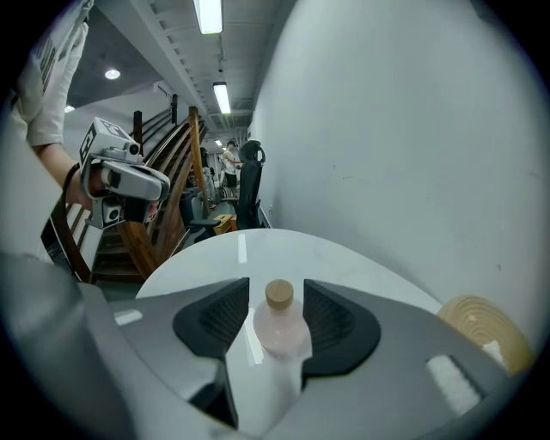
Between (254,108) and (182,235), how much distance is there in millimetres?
2801

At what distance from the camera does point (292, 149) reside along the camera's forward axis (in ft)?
2.696

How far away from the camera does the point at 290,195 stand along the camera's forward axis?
38.24 inches

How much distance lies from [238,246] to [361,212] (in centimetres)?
39.8

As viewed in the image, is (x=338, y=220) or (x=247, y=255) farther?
(x=338, y=220)

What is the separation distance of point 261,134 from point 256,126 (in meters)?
0.706

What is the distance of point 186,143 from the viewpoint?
1.844 meters

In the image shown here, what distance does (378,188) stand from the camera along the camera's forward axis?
0.946 ft

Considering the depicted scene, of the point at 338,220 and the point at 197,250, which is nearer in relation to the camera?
the point at 197,250

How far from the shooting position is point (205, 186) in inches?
113.62

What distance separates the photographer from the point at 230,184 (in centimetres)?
319.6

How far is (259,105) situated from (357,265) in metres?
2.491

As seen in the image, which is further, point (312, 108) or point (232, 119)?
point (232, 119)

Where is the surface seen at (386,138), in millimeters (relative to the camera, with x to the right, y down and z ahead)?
(268, -194, 232)

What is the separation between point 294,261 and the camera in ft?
1.080

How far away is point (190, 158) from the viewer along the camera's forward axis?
7.175ft

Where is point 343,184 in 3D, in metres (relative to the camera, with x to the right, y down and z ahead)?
(0.235, -0.118, 0.423)
